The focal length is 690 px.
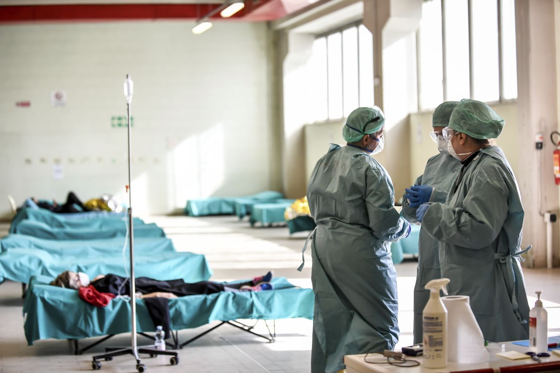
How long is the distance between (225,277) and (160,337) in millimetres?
3409

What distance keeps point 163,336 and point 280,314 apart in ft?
2.97

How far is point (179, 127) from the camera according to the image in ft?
57.0

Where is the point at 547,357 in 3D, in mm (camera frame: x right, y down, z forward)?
(938, 602, 2412)

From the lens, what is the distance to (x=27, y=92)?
16.6 metres

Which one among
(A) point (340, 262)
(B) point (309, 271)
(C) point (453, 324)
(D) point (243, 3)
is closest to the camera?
(C) point (453, 324)

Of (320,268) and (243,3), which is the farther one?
(243,3)

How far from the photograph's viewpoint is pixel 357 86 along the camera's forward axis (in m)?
15.3

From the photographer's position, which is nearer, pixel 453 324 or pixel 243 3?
pixel 453 324

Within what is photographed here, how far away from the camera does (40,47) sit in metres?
16.7

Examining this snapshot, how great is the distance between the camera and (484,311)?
9.70 feet

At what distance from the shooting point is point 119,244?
8555 mm

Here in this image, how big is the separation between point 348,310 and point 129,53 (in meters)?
14.7

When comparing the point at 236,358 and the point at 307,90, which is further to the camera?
the point at 307,90

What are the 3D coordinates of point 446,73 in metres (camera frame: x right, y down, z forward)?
(2.93, -1.99, 12.09)

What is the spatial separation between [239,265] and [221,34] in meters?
9.70

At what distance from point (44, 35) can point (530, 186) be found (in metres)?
12.5

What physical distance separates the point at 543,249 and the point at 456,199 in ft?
21.0

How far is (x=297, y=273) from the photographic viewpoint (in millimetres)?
8492

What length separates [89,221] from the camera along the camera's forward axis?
35.8 feet

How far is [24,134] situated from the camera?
16.6m

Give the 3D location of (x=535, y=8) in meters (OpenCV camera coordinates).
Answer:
(3.21, -2.24, 8.63)

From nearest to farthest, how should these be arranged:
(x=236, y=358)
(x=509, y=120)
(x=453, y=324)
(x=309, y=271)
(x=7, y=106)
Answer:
(x=453, y=324), (x=236, y=358), (x=309, y=271), (x=509, y=120), (x=7, y=106)
